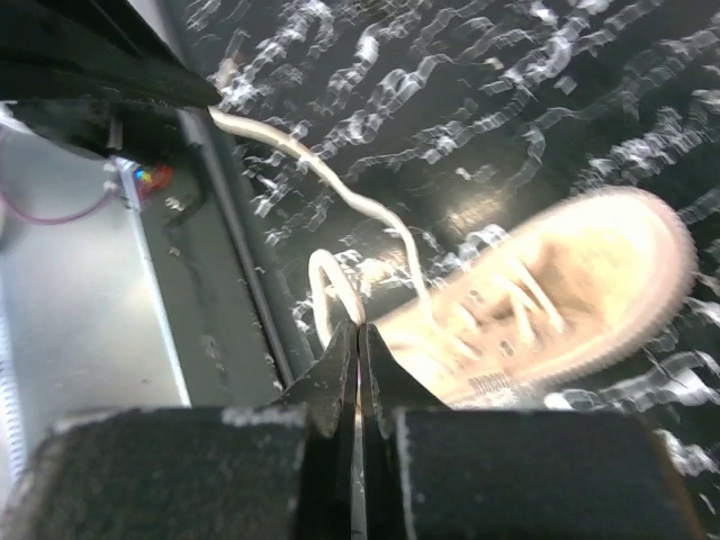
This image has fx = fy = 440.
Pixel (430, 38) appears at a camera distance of 37.4 cm.
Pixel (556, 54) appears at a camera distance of 32.5 cm.
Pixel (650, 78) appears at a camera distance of 29.5 cm.
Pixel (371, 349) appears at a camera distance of 11.4 cm.
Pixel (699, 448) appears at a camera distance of 26.7 cm.
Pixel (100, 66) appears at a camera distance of 20.1 cm.
